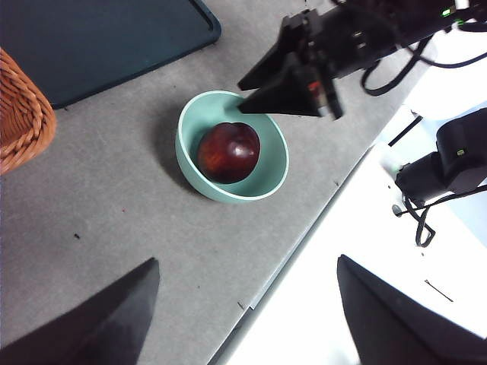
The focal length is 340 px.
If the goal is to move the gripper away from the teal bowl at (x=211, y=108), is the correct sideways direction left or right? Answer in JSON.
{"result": "right"}
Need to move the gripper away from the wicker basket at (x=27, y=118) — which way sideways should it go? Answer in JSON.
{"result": "right"}
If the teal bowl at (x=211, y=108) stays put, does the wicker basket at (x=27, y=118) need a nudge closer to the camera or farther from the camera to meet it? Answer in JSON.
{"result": "farther"}
